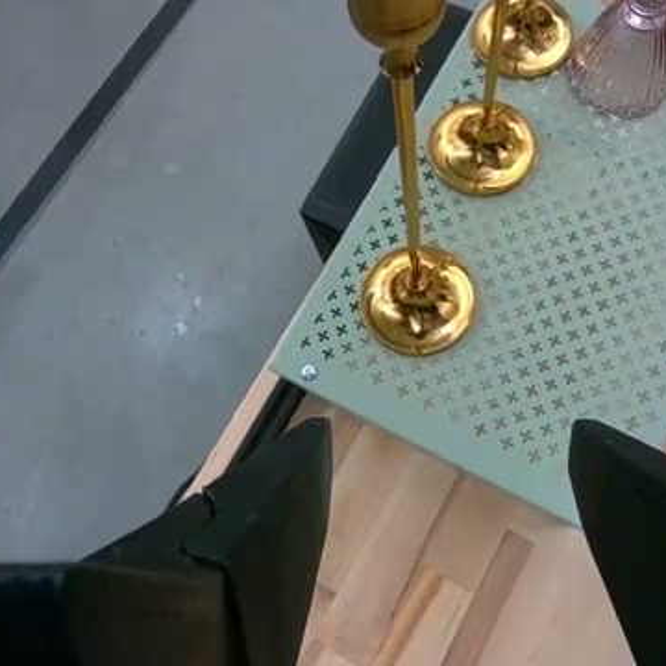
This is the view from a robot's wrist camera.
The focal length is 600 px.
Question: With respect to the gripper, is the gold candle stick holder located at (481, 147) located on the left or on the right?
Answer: right

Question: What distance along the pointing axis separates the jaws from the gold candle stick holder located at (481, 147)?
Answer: about 28.8 cm

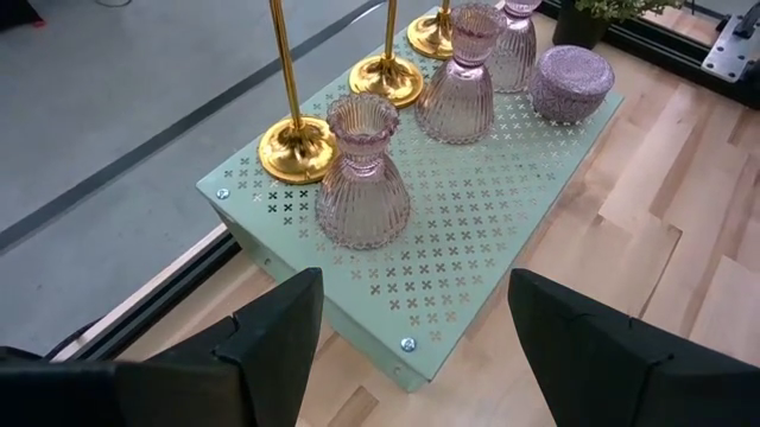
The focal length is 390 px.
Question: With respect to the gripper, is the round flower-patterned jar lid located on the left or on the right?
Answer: right

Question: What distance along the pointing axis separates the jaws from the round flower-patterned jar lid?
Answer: about 23.6 cm

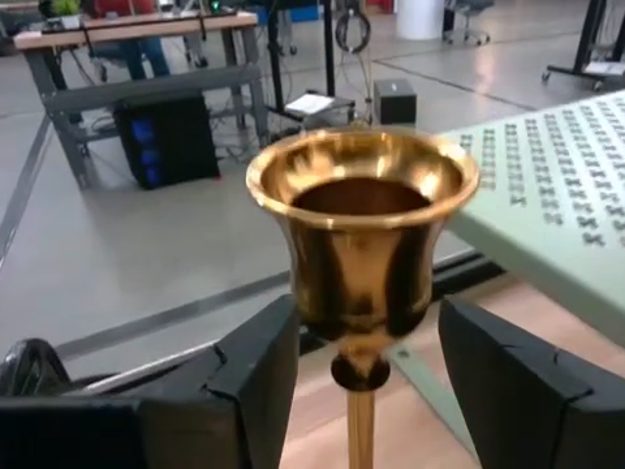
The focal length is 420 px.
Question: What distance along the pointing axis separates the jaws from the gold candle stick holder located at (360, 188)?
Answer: about 0.9 cm

